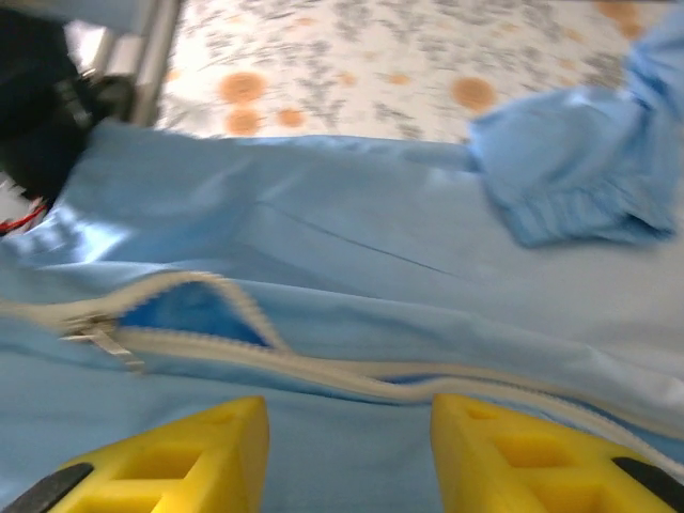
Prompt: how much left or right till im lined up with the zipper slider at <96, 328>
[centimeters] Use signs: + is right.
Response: -7.4

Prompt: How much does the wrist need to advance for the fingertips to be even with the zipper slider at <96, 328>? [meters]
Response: 0.033

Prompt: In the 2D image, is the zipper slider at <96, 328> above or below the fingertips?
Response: above

